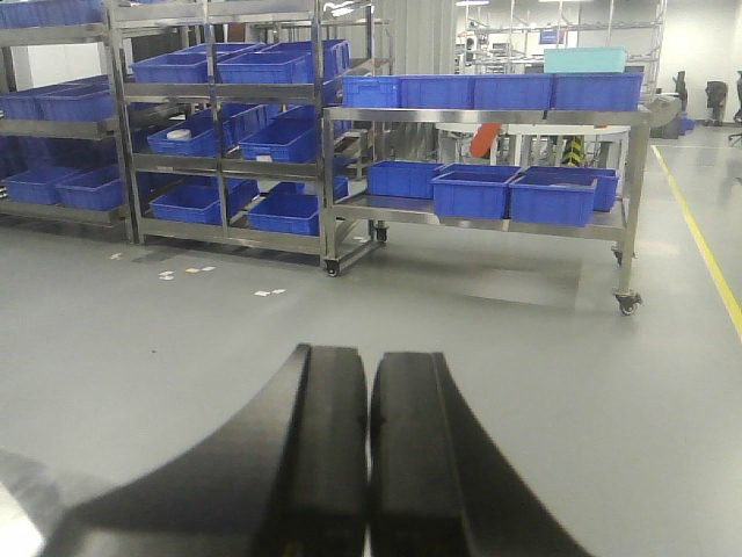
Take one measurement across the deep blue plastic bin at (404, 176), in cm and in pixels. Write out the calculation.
Physical size: about 17.4 cm
Edges: (403, 197), (405, 162)
Size in the image = sqrt((405 - 403)^2 + (197 - 162)^2) = 35 px
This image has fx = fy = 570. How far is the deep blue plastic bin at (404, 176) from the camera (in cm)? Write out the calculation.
Depth = focal length * physical size / size in the image = 570 * 17.4 / 35 = 283.4 cm
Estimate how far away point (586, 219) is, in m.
2.391
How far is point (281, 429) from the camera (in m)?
0.084
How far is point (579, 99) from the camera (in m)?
2.299
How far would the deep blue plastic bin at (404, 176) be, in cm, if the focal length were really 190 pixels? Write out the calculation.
Depth = focal length * physical size / size in the image = 190 * 17.4 / 35 = 94.5 cm
